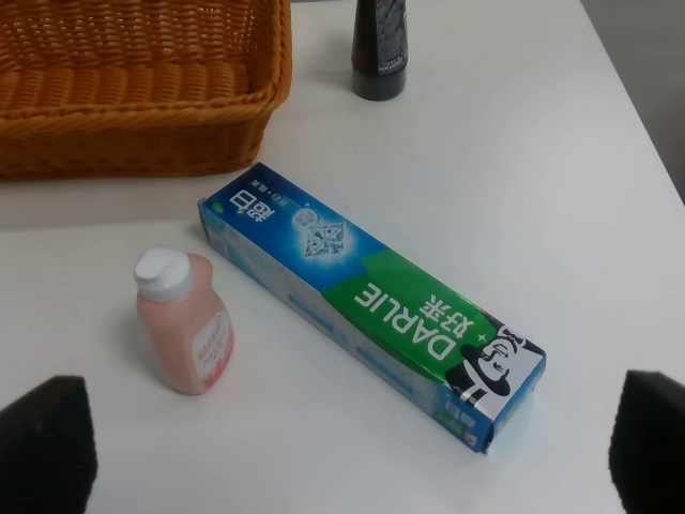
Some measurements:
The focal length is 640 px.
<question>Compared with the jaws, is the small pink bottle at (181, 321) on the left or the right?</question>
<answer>Left</answer>
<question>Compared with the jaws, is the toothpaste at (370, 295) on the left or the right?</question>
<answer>Right</answer>
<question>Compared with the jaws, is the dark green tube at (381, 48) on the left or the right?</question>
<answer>Right</answer>
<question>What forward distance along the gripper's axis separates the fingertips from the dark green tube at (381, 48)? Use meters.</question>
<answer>Approx. 0.439 meters</answer>
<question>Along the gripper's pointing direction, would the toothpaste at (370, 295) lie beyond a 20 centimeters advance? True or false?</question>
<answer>True</answer>
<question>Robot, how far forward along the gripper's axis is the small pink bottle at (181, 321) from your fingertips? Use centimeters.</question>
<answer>Approx. 20.1 centimeters</answer>
